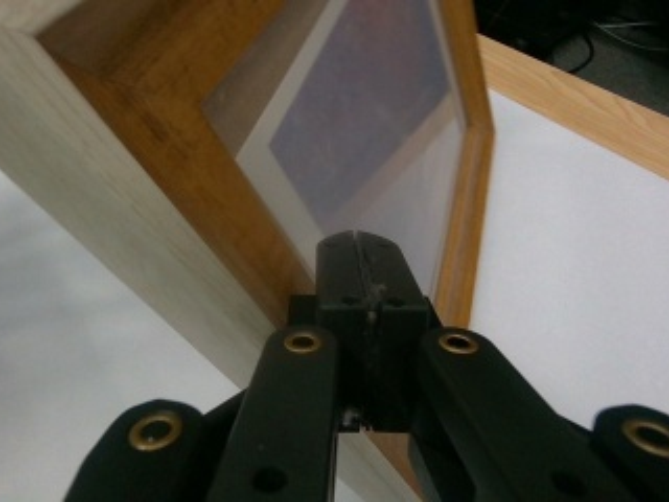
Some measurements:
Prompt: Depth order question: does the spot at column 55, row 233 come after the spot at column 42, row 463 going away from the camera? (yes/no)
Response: Yes.

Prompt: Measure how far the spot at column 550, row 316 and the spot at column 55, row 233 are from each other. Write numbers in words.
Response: Twenty-nine centimetres.

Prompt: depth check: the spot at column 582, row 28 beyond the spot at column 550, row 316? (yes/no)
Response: Yes.

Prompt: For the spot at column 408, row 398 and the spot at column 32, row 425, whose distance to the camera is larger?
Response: The spot at column 32, row 425.

